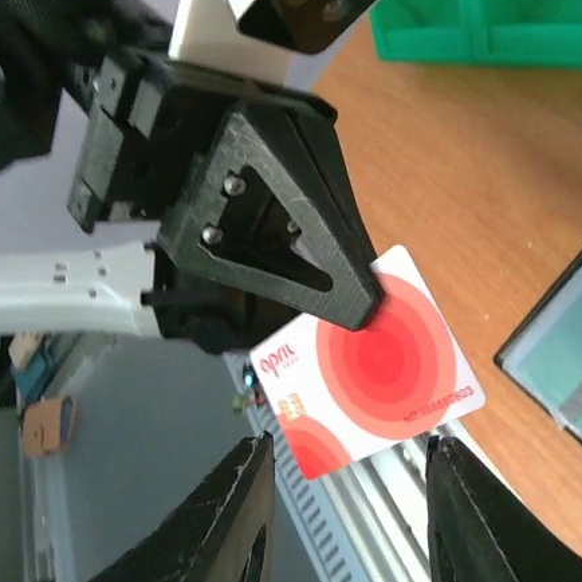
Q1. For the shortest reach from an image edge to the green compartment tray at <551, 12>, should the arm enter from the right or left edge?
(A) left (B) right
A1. (B)

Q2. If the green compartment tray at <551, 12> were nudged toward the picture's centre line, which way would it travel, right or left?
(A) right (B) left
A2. (B)

